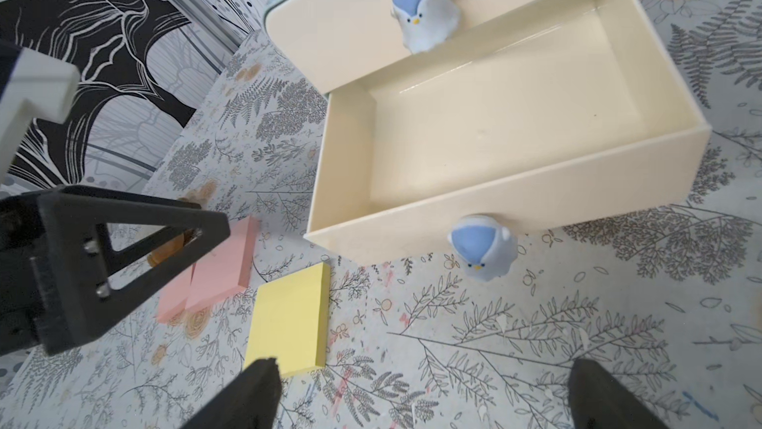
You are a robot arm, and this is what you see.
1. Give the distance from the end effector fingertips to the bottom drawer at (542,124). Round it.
14 cm
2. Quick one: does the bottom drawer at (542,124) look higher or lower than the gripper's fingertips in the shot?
higher
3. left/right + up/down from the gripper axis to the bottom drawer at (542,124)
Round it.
right by 7 cm; up by 3 cm
